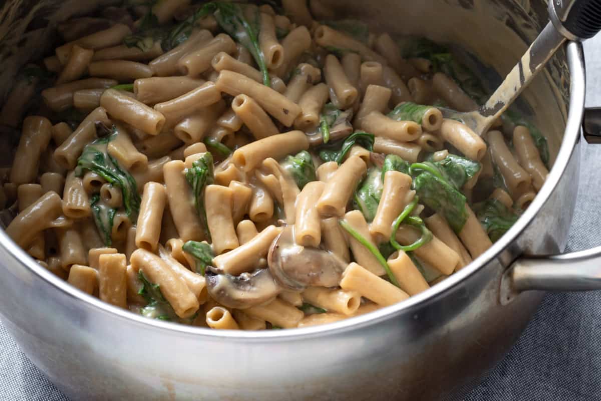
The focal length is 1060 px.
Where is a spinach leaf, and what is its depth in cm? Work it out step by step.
Pixel: (200, 184)
Edge pixels: (202, 153), (209, 240)
Size in pixels = √((209 − 202)² + (240 − 153)²) = 87 px
Real size ≈ 4.2 cm
Depth = focal length × real size / size in pixels = 1060 × 4.2 / 87 = 51.2 cm
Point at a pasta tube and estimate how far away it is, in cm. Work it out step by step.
Pixel: (259, 95)
Edge pixels: (219, 75), (297, 115)
Size in pixels = √((297 − 219)² + (115 − 75)²) = 88 px
Real size ≈ 4.4 cm
Depth = focal length × real size / size in pixels = 1060 × 4.4 / 88 = 53.0 cm
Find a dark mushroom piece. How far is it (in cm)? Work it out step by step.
Pixel: (303, 264)
Edge pixels: (269, 252), (340, 276)
Size in pixels = √((340 − 269)² + (276 − 252)²) = 75 px
Real size ≈ 3.4 cm
Depth = focal length × real size / size in pixels = 1060 × 3.4 / 75 = 48.1 cm
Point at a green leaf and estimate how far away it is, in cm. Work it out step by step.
Pixel: (445, 65)
Edge pixels: (406, 40), (487, 95)
Size in pixels = √((487 − 406)² + (95 − 40)²) = 98 px
Real size ≈ 5.4 cm
Depth = focal length × real size / size in pixels = 1060 × 5.4 / 98 = 58.4 cm
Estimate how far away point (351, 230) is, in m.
0.486
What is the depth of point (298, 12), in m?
0.599
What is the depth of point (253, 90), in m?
0.536
